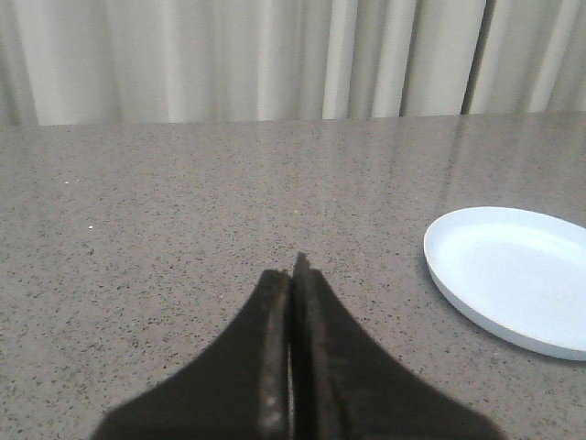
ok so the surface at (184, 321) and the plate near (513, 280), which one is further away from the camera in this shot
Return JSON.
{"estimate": "plate near (513, 280)"}
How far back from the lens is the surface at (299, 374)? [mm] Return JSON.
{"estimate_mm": 95}
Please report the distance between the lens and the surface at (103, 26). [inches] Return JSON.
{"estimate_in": 24.3}
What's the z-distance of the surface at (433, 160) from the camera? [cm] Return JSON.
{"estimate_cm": 59.6}
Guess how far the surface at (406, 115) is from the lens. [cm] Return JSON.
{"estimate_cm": 76.3}
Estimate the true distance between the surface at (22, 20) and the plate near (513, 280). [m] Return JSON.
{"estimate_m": 0.644}
